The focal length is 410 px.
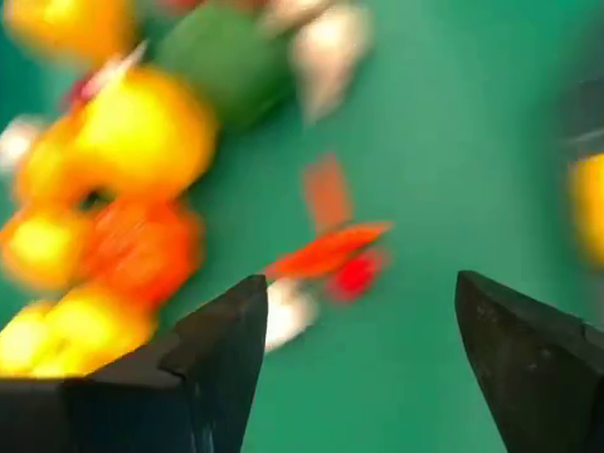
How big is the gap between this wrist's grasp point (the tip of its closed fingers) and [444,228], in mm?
198

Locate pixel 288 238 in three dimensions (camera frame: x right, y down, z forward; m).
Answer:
(-0.010, 0.009, 0.318)

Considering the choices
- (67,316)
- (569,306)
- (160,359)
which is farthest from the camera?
(67,316)

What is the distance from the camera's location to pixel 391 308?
0.956 ft

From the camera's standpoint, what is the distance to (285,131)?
0.328 meters

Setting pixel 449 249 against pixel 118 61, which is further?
pixel 118 61

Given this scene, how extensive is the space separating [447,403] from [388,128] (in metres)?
0.199

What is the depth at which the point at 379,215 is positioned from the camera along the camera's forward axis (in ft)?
0.985

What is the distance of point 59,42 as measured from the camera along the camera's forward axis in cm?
32.6

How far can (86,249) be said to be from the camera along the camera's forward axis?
32.4 cm

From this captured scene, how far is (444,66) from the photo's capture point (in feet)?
0.972

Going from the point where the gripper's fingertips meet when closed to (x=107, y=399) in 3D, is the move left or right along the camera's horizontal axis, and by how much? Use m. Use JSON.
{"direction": "left", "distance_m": 0.033}

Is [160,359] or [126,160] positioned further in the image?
[126,160]

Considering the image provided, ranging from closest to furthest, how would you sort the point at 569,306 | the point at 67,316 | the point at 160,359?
the point at 160,359 < the point at 569,306 < the point at 67,316

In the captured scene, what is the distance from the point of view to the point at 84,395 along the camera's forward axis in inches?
1.50

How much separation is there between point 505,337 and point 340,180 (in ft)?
0.782

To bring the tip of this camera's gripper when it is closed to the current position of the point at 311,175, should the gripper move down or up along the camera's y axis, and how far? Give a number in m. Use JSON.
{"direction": "up", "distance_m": 0.058}

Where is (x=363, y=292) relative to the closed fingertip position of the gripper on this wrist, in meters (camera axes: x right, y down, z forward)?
(0.031, 0.030, 0.187)

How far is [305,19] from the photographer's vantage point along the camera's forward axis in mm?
307

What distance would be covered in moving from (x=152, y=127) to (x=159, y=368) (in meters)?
0.249

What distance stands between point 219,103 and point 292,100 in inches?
2.68

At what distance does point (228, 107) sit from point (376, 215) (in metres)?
0.131

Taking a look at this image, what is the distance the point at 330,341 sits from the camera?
302mm

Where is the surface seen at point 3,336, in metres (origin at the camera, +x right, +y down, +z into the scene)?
(-0.241, 0.089, 0.333)

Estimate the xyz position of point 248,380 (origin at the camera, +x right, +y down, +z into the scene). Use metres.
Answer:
(-0.011, 0.033, 0.088)

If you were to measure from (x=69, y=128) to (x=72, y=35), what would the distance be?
7.3 centimetres
